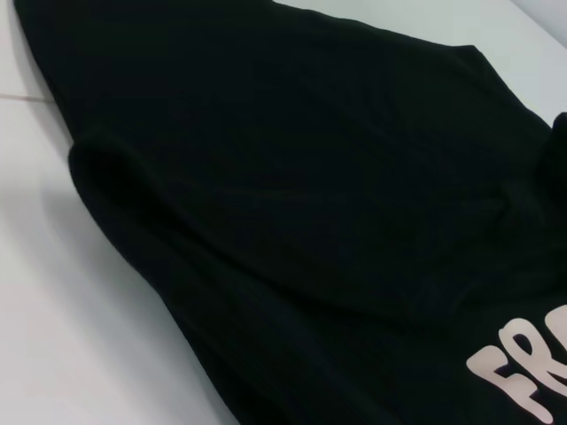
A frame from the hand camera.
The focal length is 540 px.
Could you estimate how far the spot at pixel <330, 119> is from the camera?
~39.8cm

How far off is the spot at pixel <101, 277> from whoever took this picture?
~23.4cm

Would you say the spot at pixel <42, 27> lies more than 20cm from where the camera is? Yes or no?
yes

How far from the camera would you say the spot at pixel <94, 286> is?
~22.9cm

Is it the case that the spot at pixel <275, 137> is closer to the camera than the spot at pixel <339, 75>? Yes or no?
yes

